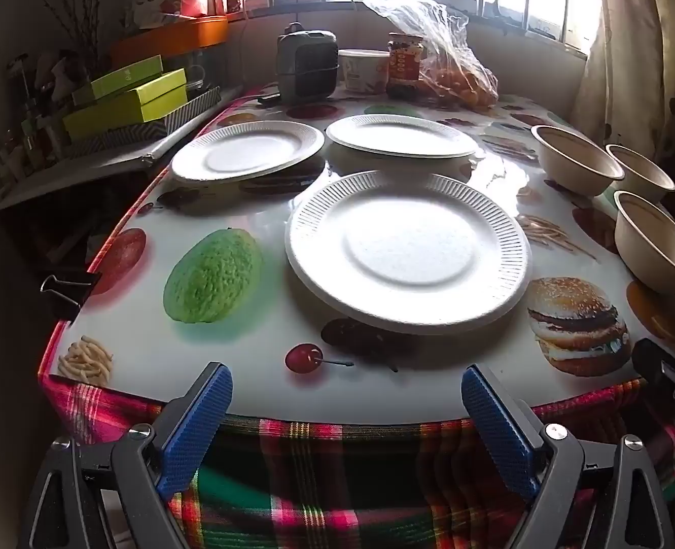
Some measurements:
Input: Guess how far the far-centre plate at (400, 137) is from the lens. I need it in inches. Number only.
Output: 14
Input: How far off is the small grey appliance at (306, 66) from whoever took this picture in inches? Number only.
Output: 17
Input: Along the viewing direction, how far away is the white tub at (364, 71) in inches? Number only.
Output: 20
Input: Looking at this photo, what's the depth of the jar at (403, 63) in inches? Number only.
Output: 18
Input: i need the depth for the plaid cloth at (317, 509)
I need it in inches. Number only.
Output: 5
Input: Guess how far the surface at (154, 60) is from the lens. I need it in inches. Number only.
Output: 16
